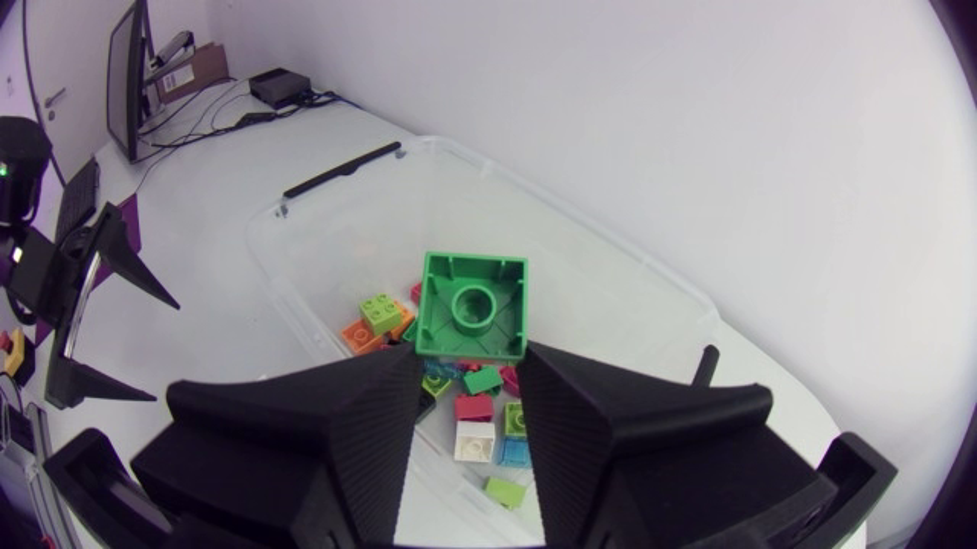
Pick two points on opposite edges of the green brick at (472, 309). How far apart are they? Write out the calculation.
Physical span ≈ 3.1 cm
Edges: (469, 359), (476, 255)
Span in the image = sqrt((476 - 469)^2 + (359 - 255)^2) = 104 px
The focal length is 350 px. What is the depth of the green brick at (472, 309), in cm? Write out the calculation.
Distance = focal length * physical span / span in the image = 350 * 3.1 / 104 = 10.4 cm
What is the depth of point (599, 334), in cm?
25.9
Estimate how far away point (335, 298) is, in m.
0.295
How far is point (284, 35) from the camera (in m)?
0.809
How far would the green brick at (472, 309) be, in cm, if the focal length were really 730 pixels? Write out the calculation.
Distance = focal length * physical span / span in the image = 730 * 3.1 / 104 = 21.8 cm
